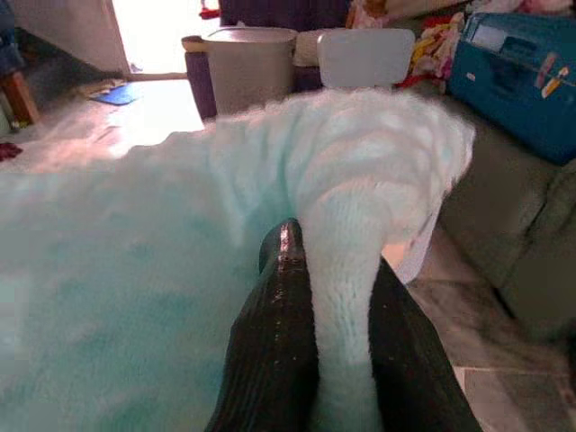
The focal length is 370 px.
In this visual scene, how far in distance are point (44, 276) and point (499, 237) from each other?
1019mm

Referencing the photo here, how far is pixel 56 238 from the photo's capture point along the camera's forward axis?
11.8 centimetres

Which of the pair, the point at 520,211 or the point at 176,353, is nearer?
the point at 176,353

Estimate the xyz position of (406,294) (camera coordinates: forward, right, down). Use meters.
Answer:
(0.065, 0.020, 0.015)

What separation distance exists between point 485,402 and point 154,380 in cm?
98.4

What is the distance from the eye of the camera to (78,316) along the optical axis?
0.312 ft

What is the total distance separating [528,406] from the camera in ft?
2.758

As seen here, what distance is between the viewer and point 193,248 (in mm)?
112

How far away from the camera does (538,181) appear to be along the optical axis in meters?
0.817

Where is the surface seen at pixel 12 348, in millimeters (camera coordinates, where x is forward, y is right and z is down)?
(90, -69, 34)

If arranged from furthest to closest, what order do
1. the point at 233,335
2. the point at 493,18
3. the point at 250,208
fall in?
the point at 493,18 → the point at 250,208 → the point at 233,335

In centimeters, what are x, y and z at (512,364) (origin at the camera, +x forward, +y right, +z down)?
(91.1, 55.1, 37.6)

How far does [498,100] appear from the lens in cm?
96.3

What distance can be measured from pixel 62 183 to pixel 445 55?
54.07 inches

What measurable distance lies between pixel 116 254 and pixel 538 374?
3.571ft

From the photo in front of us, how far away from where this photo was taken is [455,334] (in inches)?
38.12

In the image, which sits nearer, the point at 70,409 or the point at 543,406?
the point at 70,409

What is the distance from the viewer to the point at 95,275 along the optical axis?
4.13 inches

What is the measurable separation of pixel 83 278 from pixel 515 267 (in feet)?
3.427

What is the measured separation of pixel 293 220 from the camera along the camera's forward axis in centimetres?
9.1

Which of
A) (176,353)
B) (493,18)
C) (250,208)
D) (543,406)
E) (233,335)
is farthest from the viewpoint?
(493,18)

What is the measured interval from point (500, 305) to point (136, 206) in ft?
3.791

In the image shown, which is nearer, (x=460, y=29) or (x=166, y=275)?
(x=166, y=275)
